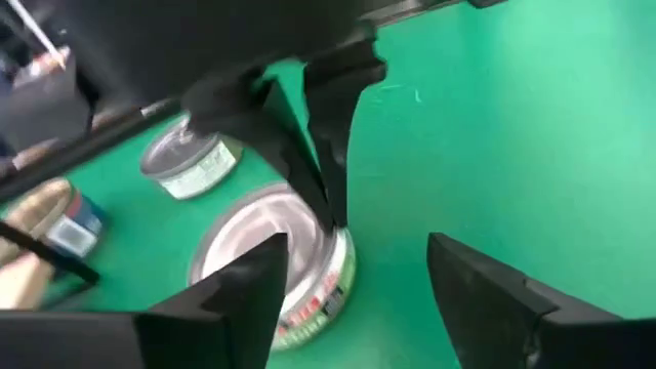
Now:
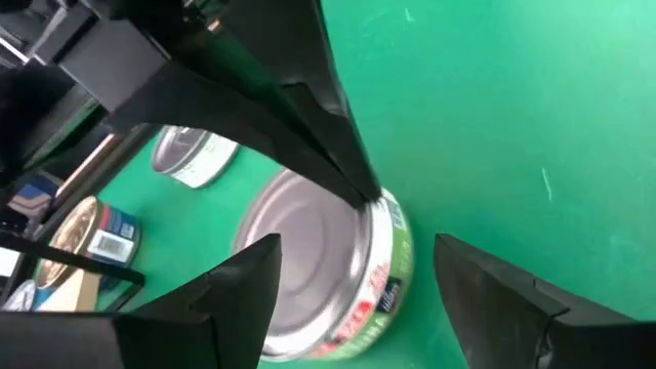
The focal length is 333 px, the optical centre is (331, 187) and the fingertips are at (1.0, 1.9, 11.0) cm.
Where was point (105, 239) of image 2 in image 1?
[67, 227]
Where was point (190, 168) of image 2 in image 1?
[178, 179]
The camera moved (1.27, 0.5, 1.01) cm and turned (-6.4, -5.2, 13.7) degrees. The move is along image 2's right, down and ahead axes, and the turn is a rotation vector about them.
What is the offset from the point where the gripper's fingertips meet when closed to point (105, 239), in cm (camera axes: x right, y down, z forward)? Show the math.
Same point in image 1: (67, 227)
Lens distortion: small
Corrected for the turn = (67, 227) rotated by (6.4, 5.2, -13.7) degrees = (128, 242)
Parallax in x = 128 - 105 = 23 px
Pixels from centre = 128 - 331 = -203 px
Depth = (focal length · move right - pixels from centre · move ahead) / parallax = (333 · 1.27 - (-203) · 1.01) / 23 = (422.91 - (-205.03)) / 23 = 627.94 / 23 = 27.3 cm
Right of the camera ≈ -18.8 cm
Down from the camera ≈ 4.3 cm
Offset = (right, down, depth) - fingertips = (-18.8, 4.3, 27.3) - (1.0, 1.9, 11.0) = (-19.8, 2.4, 16.3) cm
If I closed now, would that point be between the fingertips? no
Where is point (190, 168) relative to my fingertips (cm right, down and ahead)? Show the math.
Same point in image 1: (178, 179)
Lens distortion: small
Corrected for the turn = (178, 179) rotated by (6.4, 5.2, -13.7) degrees = (211, 175)
Parallax in x = 211 - 190 = 21 px
Pixels from centre = 211 - 331 = -120 px
Depth = (focal length · move right - pixels from centre · move ahead) / parallax = (333 · 1.27 - (-120) · 1.01) / 21 = (422.91 - (-121.2)) / 21 = 544.11 / 21 = 25.9 cm
Right of the camera = (x - centre x) · depth / focal length = (190 - 331) · 25.9 / 333 = -11.0 cm
Down from the camera = (y - centre y) · depth / focal length = (168 - 187) · 25.9 / 333 = -1.5 cm
Offset = (right, down, depth) - fingertips = (-11.0, -1.5, 25.9) - (1.0, 1.9, 11.0) = (-12.0, -3.4, 14.9) cm
If I closed now, would that point be between the fingertips? no
